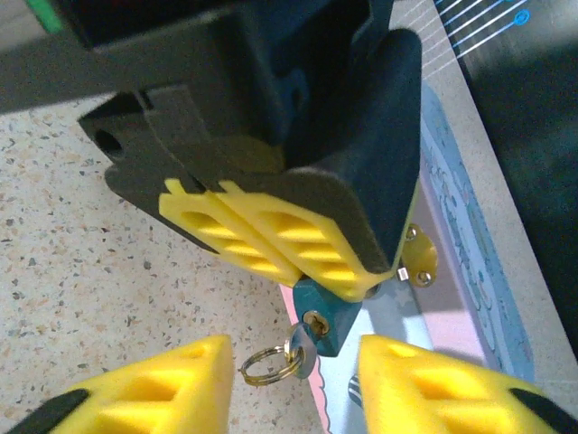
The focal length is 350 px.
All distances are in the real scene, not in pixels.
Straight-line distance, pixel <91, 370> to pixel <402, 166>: 133 millimeters.
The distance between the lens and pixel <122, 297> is 146 millimeters.
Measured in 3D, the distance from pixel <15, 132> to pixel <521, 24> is 591 millimeters.
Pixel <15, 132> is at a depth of 138 millimeters.
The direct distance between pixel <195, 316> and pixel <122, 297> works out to 34 millimeters.
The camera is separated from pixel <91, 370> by 132 millimeters.
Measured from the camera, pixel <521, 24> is 478 millimeters away.
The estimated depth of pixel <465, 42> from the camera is 528 millimeters.
